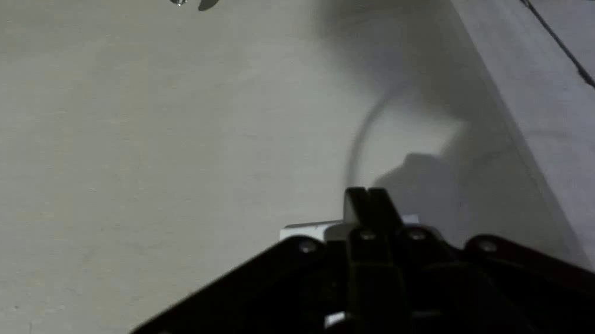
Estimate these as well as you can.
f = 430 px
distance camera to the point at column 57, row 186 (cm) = 33.3
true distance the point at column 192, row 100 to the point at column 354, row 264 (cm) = 30.6
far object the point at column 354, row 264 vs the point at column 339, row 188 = point at column 339, row 188
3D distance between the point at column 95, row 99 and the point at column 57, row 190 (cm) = 12.3
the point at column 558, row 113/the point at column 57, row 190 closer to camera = point at column 558, row 113
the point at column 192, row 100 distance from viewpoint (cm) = 38.2
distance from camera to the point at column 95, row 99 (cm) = 42.0
